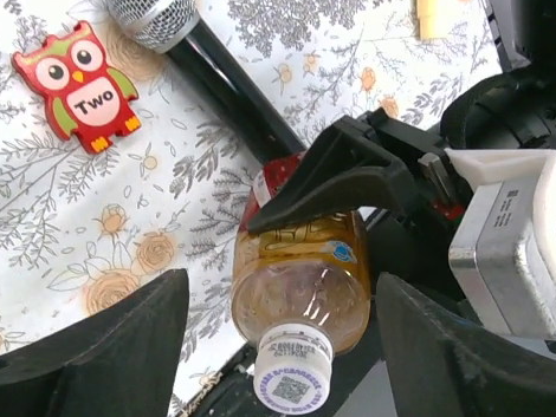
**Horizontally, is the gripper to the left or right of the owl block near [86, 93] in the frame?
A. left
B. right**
B.

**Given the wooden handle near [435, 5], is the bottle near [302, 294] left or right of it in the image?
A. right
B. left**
B.

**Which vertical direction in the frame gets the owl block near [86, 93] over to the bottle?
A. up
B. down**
B.

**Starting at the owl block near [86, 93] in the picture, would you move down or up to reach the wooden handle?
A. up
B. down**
A.

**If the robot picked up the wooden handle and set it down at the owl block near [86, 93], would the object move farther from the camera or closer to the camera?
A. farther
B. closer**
B.

